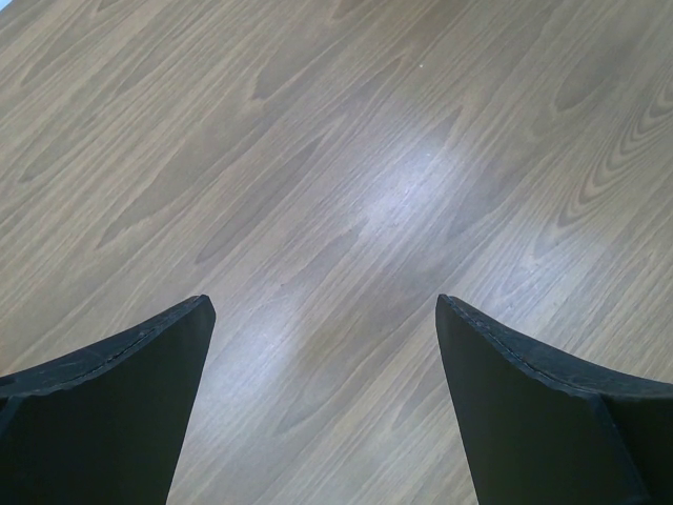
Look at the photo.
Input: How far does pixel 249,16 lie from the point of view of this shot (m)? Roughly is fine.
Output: 0.38
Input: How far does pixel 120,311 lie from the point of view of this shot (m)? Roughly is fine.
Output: 0.35
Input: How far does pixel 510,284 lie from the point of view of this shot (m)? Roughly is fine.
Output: 0.35
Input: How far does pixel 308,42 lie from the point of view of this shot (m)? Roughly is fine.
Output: 0.38
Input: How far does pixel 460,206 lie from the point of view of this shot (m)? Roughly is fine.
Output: 0.36
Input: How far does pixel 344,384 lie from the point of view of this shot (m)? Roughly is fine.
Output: 0.34
